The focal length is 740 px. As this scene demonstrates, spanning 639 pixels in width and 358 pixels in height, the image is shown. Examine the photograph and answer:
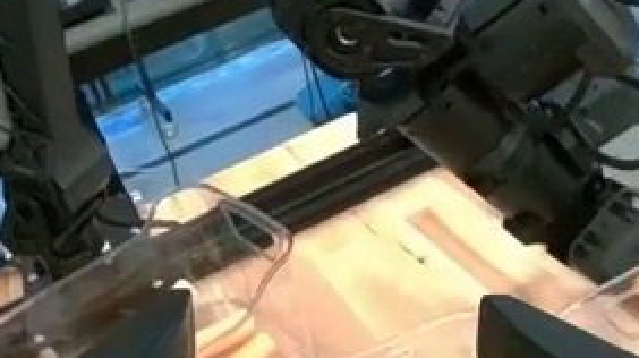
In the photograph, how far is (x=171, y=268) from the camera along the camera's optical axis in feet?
2.066

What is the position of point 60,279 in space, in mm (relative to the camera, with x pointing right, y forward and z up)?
(-218, 603, -85)

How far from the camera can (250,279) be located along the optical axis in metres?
0.613

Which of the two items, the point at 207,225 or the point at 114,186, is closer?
the point at 207,225

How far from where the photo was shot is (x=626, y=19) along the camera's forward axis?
39.4 cm

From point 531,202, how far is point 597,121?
0.058m

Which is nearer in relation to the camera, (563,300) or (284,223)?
(563,300)

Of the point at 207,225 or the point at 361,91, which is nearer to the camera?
the point at 361,91

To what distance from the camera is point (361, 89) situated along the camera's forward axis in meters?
0.439

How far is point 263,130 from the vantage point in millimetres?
2965

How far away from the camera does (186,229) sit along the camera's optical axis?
647 mm

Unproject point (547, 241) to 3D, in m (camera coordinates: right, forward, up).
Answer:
(0.136, 0.447, -0.038)

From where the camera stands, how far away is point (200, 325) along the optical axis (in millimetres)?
570

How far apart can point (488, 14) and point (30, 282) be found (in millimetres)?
455

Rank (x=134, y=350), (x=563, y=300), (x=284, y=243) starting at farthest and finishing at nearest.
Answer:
1. (x=284, y=243)
2. (x=563, y=300)
3. (x=134, y=350)

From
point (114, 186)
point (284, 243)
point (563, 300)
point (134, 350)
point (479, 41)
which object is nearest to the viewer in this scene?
point (134, 350)

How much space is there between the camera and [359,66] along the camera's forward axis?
407 millimetres

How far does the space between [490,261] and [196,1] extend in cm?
59.3

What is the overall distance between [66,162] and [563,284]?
0.381m

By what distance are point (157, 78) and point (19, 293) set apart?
2.950m

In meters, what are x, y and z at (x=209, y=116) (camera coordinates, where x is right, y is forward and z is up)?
(-0.489, 3.227, 0.274)

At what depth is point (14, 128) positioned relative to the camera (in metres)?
0.552

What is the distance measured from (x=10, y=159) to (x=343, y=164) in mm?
313
